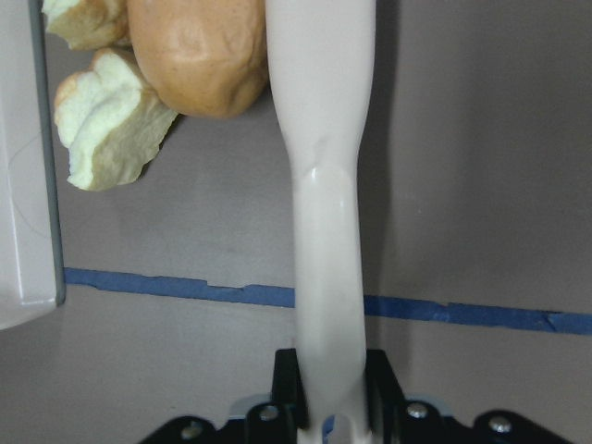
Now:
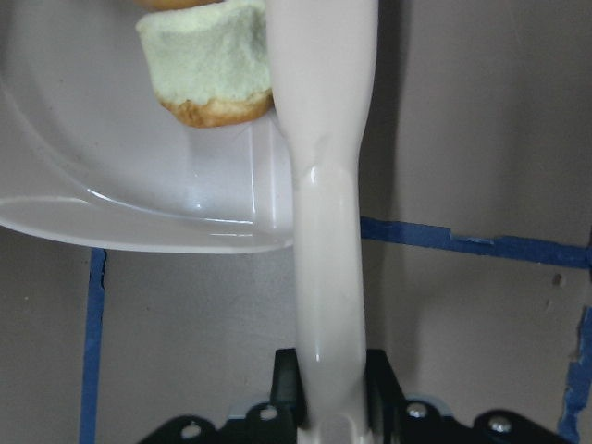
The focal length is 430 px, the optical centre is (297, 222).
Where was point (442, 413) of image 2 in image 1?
on the gripper
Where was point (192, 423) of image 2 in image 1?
on the gripper
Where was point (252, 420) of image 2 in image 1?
on the gripper
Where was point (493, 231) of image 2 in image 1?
[241, 281]
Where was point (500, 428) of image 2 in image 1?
on the gripper
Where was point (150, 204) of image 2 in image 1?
out of view
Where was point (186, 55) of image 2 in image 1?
out of view
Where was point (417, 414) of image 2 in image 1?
on the gripper
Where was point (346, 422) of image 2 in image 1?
moved
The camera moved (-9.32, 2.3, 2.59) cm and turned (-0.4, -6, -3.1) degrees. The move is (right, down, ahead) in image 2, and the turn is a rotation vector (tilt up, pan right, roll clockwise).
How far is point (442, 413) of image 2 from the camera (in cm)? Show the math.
Same point in image 1: it moves with the camera, so can't triangulate
Depth ~ 11.2 cm
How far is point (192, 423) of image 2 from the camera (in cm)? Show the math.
Same point in image 1: it moves with the camera, so can't triangulate
Depth ~ 10.7 cm
